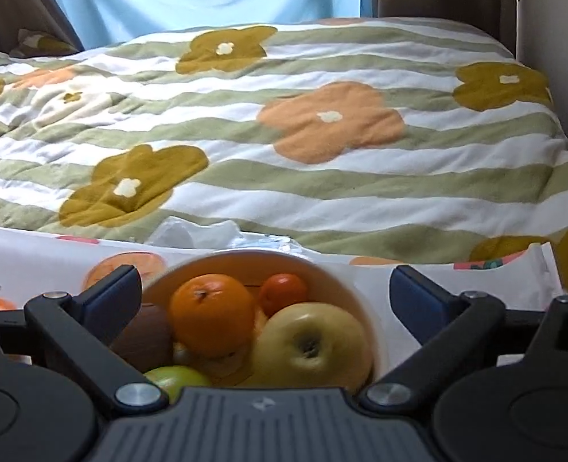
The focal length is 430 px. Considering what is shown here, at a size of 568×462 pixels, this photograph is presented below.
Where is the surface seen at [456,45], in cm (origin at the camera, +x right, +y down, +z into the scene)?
(46.4, -47.3, 98.7)

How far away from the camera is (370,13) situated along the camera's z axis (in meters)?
1.34

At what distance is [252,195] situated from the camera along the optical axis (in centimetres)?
69.5

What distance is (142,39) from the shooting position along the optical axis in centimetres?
121.5

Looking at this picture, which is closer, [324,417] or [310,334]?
[324,417]

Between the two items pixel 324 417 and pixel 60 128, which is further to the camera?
pixel 60 128

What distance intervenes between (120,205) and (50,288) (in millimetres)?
393

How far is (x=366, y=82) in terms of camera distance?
2.945 feet

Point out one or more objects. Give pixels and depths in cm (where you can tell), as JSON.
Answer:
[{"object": "kiwi", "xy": [148, 336], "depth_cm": 27.8}, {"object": "green fruit", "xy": [174, 379]}, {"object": "small tangerine", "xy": [284, 291], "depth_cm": 30.2}, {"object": "yellow apple", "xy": [311, 348], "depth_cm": 24.0}, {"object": "cream bowl", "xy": [339, 292], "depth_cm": 30.2}]

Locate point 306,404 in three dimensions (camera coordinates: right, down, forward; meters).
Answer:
(0.004, 0.026, 0.061)

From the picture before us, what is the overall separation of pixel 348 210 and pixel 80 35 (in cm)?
151.6

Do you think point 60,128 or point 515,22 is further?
point 515,22

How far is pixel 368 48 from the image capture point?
99.0cm

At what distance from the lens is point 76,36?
1523 mm

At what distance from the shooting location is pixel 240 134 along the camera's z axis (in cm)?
81.9

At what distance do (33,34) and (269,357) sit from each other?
6.004ft

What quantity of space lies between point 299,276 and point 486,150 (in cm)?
52.7

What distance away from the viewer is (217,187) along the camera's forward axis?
28.22 inches
